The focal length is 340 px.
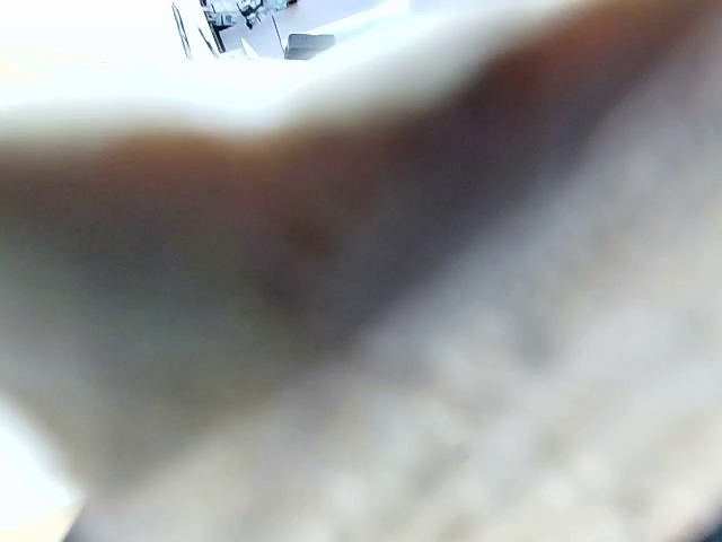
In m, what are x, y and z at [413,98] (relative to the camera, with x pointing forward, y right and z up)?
(0.088, 0.014, 0.049)

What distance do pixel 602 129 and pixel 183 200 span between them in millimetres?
117

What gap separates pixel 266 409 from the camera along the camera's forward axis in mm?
88

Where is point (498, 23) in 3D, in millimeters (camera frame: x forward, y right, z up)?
(84, 34, 65)

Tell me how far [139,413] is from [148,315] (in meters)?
0.022

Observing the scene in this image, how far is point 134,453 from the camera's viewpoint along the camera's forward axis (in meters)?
0.074

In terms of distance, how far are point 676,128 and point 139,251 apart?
0.150m

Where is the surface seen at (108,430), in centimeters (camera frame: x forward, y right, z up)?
(7.4, -5.5, -3.1)

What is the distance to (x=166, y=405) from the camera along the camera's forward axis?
7.8cm

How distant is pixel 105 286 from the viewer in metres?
0.080

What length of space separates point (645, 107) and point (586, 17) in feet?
0.097

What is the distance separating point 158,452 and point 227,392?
18 mm

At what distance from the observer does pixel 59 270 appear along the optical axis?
8.1cm

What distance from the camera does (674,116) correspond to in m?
0.098

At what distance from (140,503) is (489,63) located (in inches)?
5.05

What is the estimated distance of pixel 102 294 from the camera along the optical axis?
0.080 metres

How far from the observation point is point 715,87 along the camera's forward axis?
0.302 ft

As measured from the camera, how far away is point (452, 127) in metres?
0.088
